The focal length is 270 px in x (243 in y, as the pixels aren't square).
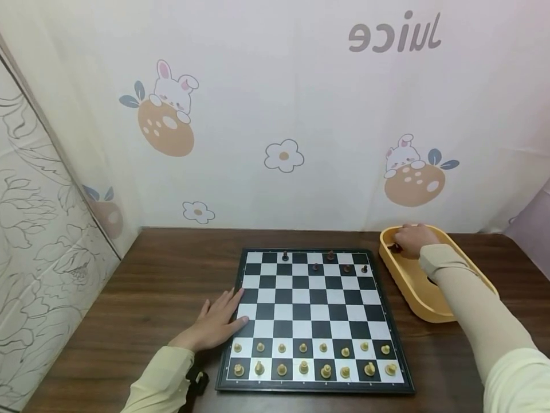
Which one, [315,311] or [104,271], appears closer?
[315,311]

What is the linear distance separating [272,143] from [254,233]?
0.907 ft

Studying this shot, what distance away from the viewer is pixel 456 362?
444mm

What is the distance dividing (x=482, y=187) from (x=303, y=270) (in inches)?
18.24

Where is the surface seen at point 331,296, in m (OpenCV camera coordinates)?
(0.116, 0.204, 0.544)

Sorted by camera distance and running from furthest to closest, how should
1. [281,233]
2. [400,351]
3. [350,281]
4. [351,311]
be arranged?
[281,233] → [350,281] → [351,311] → [400,351]

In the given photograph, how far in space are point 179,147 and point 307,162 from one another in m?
0.278

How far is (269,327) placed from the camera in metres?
0.500

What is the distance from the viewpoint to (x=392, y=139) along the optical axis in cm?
54.8

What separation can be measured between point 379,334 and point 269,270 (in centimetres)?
25.8

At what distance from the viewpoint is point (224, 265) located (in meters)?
0.630

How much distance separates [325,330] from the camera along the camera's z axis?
49.1 centimetres

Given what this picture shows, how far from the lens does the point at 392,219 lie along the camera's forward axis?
688mm

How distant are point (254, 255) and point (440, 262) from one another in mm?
383

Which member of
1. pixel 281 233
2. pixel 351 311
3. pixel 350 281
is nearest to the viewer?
pixel 351 311

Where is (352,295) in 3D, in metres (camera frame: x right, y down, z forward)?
(0.161, 0.203, 0.545)

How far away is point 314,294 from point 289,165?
0.311m

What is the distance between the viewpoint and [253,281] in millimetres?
583

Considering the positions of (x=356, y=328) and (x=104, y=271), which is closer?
(x=356, y=328)

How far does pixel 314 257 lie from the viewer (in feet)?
2.049

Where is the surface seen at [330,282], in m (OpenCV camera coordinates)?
(0.119, 0.182, 0.570)

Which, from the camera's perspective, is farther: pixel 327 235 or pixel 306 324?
pixel 327 235

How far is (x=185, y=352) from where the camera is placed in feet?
1.296
